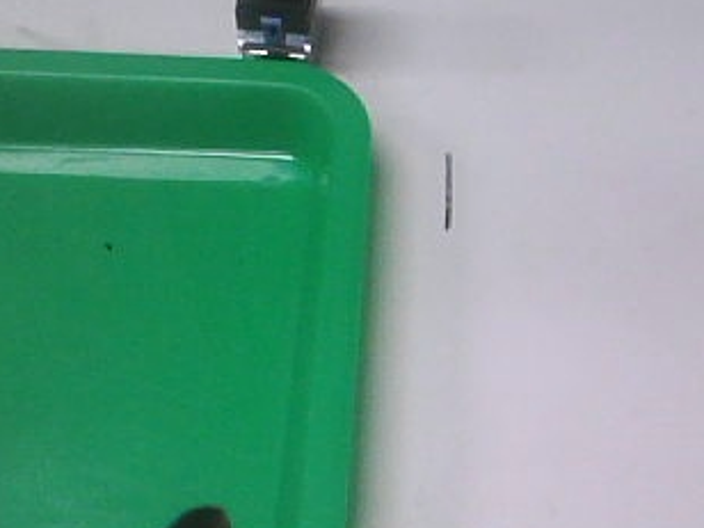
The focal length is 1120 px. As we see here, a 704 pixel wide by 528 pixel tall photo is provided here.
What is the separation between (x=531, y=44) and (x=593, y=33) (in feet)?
0.095

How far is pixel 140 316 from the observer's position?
40.7cm

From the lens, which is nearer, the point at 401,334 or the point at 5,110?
the point at 401,334

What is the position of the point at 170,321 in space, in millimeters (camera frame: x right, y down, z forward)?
(-63, 20, 405)

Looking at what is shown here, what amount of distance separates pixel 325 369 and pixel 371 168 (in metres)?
0.086

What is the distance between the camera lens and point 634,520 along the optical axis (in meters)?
0.359

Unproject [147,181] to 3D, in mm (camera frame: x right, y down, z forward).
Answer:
(-77, -31, 441)

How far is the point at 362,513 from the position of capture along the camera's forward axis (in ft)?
1.191

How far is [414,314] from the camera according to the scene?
1.331 ft

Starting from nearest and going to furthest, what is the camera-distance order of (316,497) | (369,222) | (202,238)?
(316,497) → (369,222) → (202,238)

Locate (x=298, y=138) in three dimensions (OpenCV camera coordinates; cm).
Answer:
(-2.0, -4.8, 43.9)

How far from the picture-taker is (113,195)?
43.8 cm

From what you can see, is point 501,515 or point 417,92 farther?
point 417,92

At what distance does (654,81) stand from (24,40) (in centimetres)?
26.5

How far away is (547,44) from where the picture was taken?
0.485 m

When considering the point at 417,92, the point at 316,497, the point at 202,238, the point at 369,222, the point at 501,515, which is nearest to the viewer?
the point at 316,497

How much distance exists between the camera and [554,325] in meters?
0.402

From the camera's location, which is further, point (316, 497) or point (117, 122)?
point (117, 122)

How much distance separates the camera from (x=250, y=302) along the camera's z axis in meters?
0.409

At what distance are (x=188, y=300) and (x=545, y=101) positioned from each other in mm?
170

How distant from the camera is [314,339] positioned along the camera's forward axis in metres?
0.372

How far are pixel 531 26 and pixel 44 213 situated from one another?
0.218 metres

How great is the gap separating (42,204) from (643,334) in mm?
227
